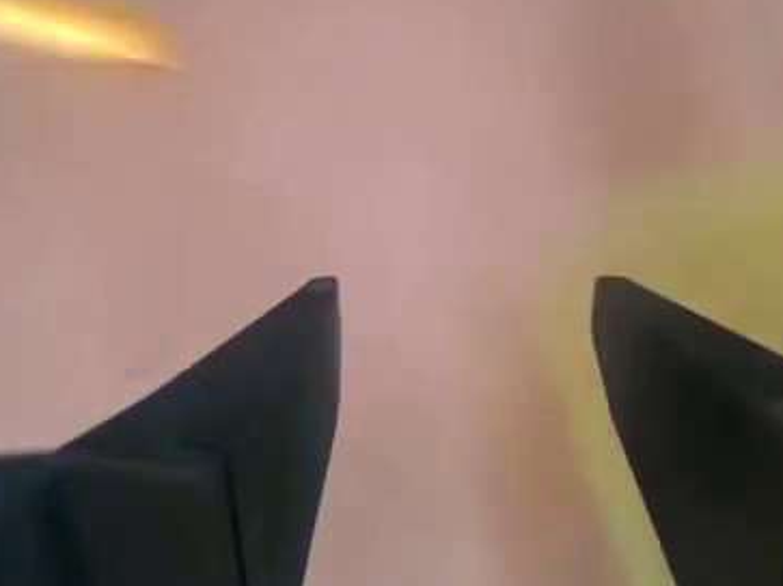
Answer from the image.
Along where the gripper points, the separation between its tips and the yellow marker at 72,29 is 12.0 cm.
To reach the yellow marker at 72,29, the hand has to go left.
